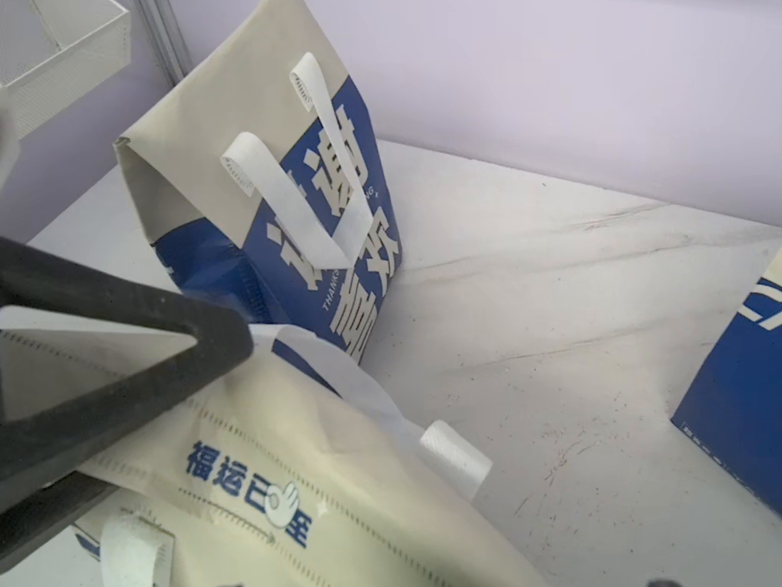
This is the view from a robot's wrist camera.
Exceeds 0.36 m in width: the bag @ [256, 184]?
No.
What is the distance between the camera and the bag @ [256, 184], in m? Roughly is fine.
Approximately 0.32 m.
